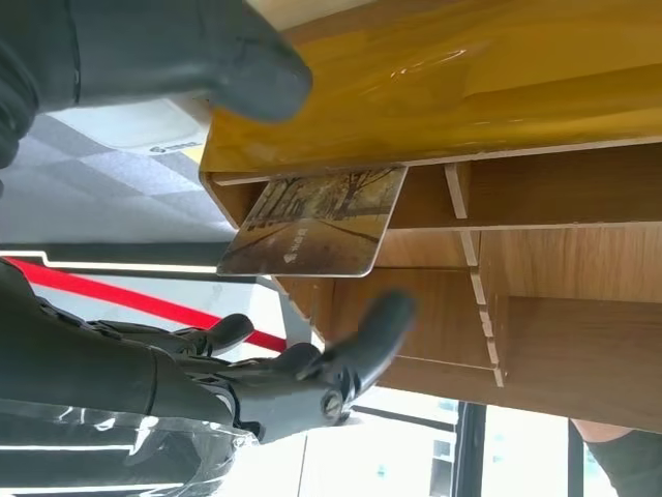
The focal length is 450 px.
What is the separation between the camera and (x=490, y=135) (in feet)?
0.431

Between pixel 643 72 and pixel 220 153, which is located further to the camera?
pixel 220 153

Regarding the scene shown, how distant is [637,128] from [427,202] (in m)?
0.066

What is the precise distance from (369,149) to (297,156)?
0.028 m

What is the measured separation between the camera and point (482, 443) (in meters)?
3.331

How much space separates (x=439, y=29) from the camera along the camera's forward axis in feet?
0.443

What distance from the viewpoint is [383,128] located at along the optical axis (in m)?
0.146

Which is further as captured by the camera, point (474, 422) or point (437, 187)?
point (474, 422)

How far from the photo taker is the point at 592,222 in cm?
13.8

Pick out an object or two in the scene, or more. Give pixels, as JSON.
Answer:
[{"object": "brown picture-printed card", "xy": [318, 222]}]

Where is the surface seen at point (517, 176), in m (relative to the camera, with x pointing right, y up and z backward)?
(0.063, 0.024, -0.155)

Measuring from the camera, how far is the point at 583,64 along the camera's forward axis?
4.72 inches

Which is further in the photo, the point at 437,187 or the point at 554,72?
the point at 437,187

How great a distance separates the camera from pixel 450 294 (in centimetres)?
24.6

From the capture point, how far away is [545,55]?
123 mm

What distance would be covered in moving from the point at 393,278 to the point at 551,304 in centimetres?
8.4

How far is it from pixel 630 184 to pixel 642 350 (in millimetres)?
120

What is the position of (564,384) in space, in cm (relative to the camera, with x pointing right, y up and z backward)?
(11.6, -6.8, -22.8)
